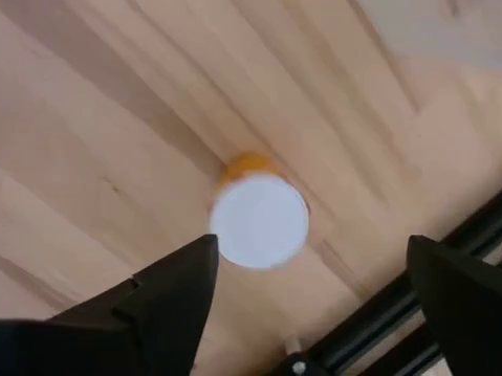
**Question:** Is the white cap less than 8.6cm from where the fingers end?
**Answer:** Yes

